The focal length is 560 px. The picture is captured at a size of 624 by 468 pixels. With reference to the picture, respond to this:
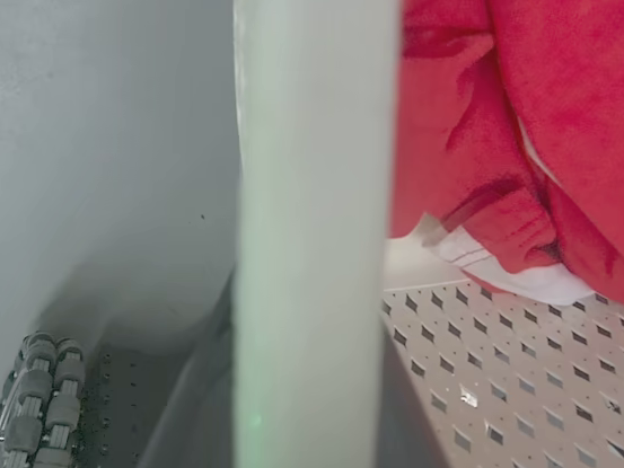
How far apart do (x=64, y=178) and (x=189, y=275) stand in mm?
133

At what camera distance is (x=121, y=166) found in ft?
1.454

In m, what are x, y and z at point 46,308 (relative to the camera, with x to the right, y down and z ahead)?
(-0.224, 0.063, 0.468)

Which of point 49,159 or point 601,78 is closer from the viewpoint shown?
point 601,78

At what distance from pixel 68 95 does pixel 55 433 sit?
0.247m

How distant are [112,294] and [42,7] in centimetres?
23.5

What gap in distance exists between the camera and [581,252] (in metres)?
0.229

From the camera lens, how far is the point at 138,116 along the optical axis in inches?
16.87

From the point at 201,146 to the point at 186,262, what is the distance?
10.7 centimetres

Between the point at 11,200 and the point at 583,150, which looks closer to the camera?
the point at 583,150

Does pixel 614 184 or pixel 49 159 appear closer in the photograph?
pixel 614 184

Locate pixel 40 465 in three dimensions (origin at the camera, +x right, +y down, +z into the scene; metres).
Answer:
(-0.186, 0.158, 0.379)

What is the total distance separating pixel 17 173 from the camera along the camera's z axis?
1.381 feet

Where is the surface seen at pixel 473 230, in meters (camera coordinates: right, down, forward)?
(0.068, -0.002, 0.233)

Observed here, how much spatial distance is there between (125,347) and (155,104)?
0.713ft

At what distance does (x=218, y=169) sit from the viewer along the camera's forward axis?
1.519ft

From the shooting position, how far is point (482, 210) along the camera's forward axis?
0.751 feet

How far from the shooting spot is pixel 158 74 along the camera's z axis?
41.9 cm

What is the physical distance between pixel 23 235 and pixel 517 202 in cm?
38.2

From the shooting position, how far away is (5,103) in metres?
0.398

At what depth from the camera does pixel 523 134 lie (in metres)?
0.216
